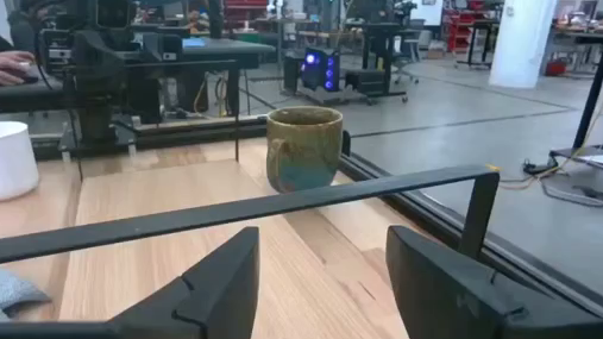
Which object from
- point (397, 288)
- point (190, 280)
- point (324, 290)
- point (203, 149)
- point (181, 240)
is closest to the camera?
point (190, 280)

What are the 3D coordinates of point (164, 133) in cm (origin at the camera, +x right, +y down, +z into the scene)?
(-27.0, -7.0, 75.1)

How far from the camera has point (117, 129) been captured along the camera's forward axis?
0.707 meters

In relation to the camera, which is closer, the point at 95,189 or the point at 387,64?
the point at 95,189

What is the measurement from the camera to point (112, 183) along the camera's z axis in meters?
0.466

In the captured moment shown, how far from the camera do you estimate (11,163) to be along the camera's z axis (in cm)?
49.1

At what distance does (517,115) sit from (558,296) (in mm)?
4827

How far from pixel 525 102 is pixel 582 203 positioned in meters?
2.883

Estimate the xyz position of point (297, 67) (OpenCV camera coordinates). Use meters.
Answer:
(-0.055, -1.392, 5.275)

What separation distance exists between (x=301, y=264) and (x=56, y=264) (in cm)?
25.1

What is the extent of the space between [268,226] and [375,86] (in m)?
4.775

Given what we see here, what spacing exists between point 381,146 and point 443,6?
10.237ft

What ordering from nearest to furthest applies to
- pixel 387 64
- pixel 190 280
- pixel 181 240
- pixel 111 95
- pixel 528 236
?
1. pixel 190 280
2. pixel 181 240
3. pixel 111 95
4. pixel 528 236
5. pixel 387 64

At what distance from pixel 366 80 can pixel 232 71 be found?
398.3 cm

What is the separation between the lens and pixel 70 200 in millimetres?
510

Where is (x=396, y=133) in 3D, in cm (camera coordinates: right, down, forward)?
(93.9, -35.4, 387.5)

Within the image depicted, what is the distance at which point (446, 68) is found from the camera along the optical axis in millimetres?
5893

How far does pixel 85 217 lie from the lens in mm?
389

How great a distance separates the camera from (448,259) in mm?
83

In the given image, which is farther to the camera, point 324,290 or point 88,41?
point 88,41

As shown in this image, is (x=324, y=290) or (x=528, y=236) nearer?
(x=324, y=290)

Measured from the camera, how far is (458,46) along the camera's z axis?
19.245ft

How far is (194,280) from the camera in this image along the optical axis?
0.071 metres
